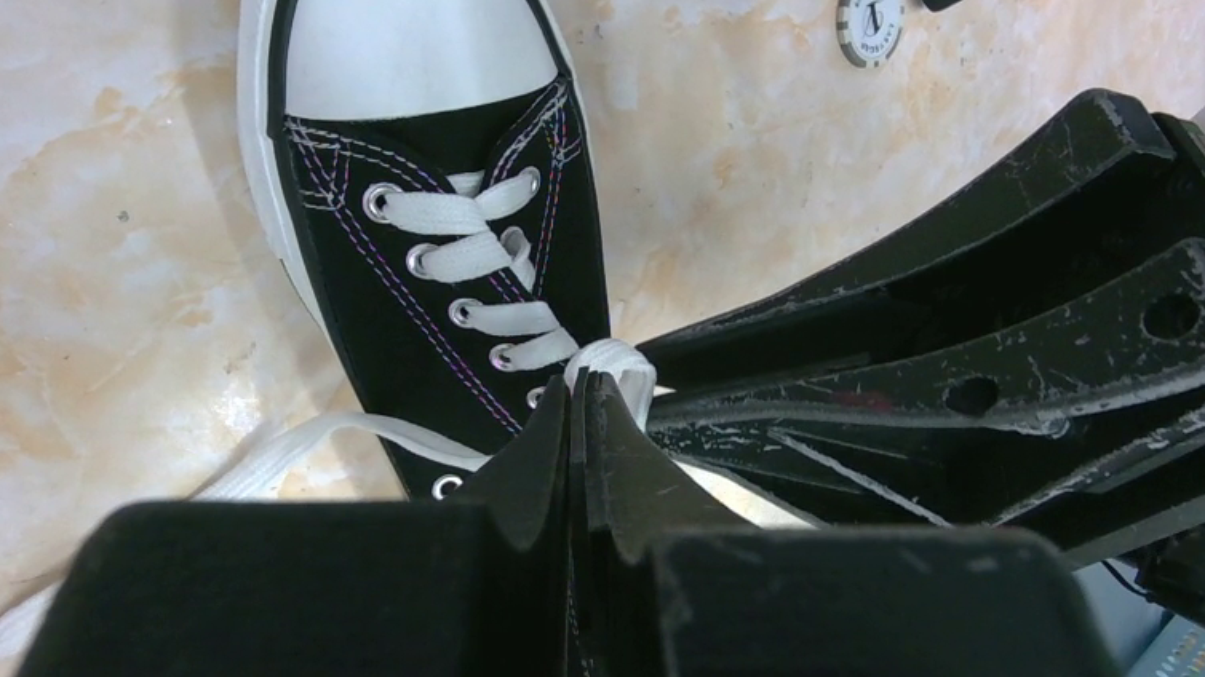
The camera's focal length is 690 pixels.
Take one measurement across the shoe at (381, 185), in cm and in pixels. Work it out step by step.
Real size ≈ 8.8 cm
Endpoints: (254, 200), (590, 161)
Size in the image = √((590 − 254)² + (200 − 161)²) = 338 px
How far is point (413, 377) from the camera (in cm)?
17.9
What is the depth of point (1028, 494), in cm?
14.1
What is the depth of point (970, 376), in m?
0.133
